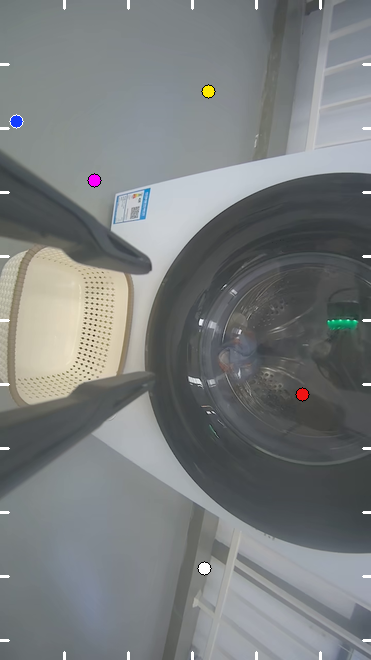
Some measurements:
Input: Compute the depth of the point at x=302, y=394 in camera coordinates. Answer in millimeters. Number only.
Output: 359
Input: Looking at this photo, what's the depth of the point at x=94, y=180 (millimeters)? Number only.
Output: 552
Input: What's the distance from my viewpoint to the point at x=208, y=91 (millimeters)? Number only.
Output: 758
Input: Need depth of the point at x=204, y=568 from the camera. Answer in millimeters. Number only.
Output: 1291
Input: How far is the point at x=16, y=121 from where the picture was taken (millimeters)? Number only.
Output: 415
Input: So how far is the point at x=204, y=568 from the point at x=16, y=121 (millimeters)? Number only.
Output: 1882
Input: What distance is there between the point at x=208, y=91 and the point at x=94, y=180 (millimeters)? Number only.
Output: 530
